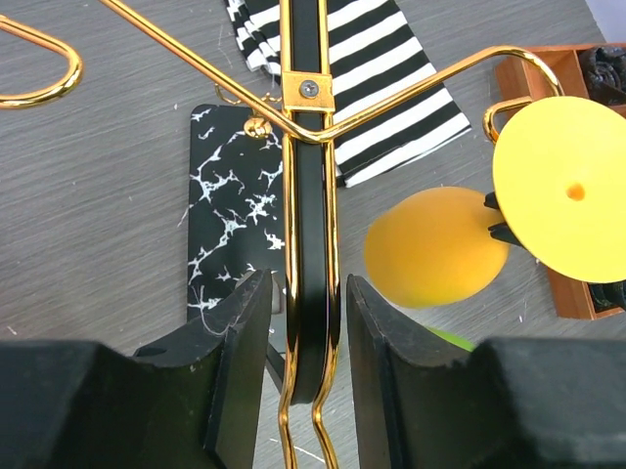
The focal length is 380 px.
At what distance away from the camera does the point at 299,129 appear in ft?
0.453

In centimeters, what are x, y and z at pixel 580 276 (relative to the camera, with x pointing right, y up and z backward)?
(9.6, -1.4, -13.7)

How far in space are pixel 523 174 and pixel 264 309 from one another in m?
0.107

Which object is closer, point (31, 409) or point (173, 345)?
point (31, 409)

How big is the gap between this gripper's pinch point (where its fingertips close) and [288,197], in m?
0.033

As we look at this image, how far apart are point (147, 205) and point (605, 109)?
37.8cm

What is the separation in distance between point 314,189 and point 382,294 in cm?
16.2

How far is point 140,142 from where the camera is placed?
40.3 centimetres

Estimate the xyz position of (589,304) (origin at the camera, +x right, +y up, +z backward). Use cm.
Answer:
(32.3, -8.0, -44.3)

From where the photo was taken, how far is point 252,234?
39.7 cm

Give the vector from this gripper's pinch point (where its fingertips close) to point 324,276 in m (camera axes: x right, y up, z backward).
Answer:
(0.006, 0.003, 0.014)

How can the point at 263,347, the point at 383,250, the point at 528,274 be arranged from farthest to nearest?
the point at 528,274
the point at 383,250
the point at 263,347

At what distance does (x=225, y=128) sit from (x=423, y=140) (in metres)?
0.238

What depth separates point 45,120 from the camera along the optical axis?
38.5 cm

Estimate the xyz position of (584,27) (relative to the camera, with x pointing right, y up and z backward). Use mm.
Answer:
(411, 316, -575)

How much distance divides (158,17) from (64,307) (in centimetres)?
32.8

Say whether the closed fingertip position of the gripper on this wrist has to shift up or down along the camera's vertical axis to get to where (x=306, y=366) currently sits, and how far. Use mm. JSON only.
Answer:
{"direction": "down", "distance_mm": 31}

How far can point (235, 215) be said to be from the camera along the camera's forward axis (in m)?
0.396

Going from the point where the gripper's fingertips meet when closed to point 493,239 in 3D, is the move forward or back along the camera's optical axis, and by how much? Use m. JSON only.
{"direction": "forward", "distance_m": 0.050}

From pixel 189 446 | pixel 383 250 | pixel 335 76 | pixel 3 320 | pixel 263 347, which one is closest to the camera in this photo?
pixel 189 446

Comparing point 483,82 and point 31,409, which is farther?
point 483,82

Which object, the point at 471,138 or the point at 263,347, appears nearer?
the point at 263,347

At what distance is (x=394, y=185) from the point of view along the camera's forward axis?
18.22 inches

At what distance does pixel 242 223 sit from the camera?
396 mm

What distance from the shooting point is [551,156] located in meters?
0.145

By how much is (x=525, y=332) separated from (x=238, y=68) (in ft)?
1.550

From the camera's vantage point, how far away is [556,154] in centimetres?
14.6
